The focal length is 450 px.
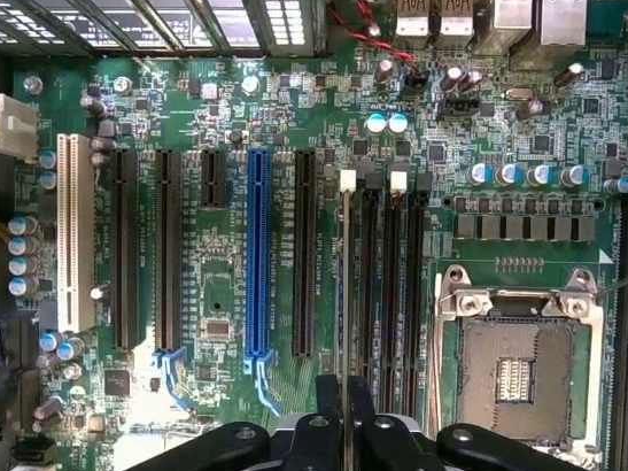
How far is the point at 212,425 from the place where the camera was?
20.6cm

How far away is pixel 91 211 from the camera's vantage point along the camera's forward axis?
0.201 metres

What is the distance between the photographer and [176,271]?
0.200 m

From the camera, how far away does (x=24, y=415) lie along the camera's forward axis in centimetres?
19.6

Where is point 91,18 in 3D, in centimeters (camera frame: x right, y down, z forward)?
(-8.5, -8.2, 17.2)

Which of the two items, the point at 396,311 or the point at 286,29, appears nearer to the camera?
the point at 286,29

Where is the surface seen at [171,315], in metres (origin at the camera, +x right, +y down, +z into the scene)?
(-0.063, 0.035, 0.196)

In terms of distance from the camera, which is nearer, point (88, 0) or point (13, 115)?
point (88, 0)

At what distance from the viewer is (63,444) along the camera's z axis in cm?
20.8

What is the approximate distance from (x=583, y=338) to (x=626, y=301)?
0.023m

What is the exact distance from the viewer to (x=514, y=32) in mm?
177

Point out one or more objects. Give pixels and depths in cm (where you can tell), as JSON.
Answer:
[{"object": "motherboard", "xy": [229, 260], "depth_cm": 20.5}, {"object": "ram", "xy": [344, 317]}]

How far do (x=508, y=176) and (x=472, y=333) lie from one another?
7.0 cm

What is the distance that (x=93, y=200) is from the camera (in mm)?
203

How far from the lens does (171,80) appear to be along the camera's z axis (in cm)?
20.5

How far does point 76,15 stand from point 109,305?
121mm

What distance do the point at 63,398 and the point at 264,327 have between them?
0.104m
